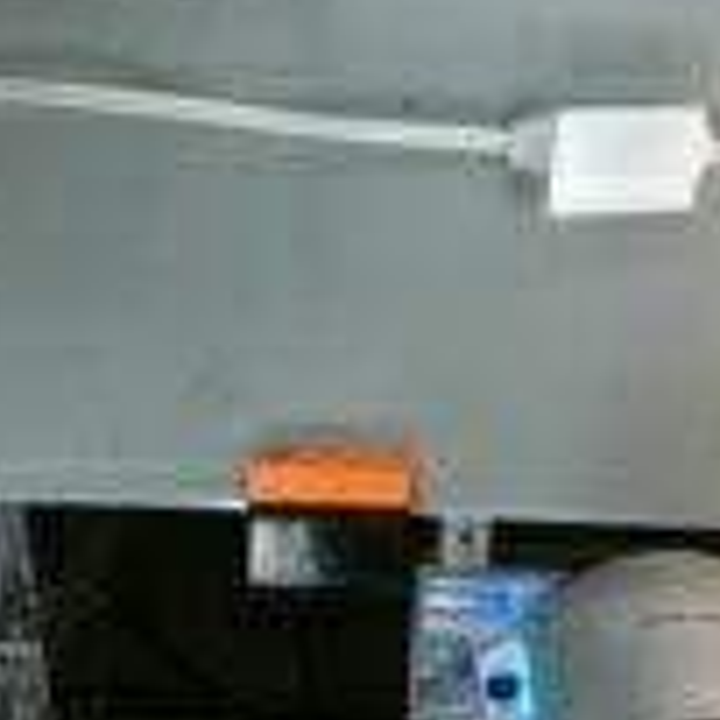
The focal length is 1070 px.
Q: How much distance separates the camera from the spot at pixel (638, 412)? Tell me briefly.
A: Maybe 37.0 cm.
Q: How much distance separates the camera from the spot at pixel (518, 631)? Tell me briefly.
A: Maybe 53.9 cm.
Q: How much distance separates the camera from the spot at pixel (631, 631)? Tell me briefly.
A: Maybe 48.1 cm.
Q: How much distance separates the camera from the spot at pixel (116, 307)? Tell me briefly.
A: Maybe 36.8 cm.
Q: How much distance separates the camera from the spot at pixel (596, 356)? Tell me briefly.
A: Maybe 36.3 cm.
Q: How much distance separates the camera from the spot at pixel (483, 180)? Tell me briefly.
A: Maybe 34.1 cm.
Q: Find the depth of the spot at pixel (271, 102). Tell me briefly.
A: 33.4 cm from the camera.
Q: What's the distance between the spot at pixel (518, 631) and the spot at pixel (271, 102)? Tell me briefly.
A: 31.8 cm or so.
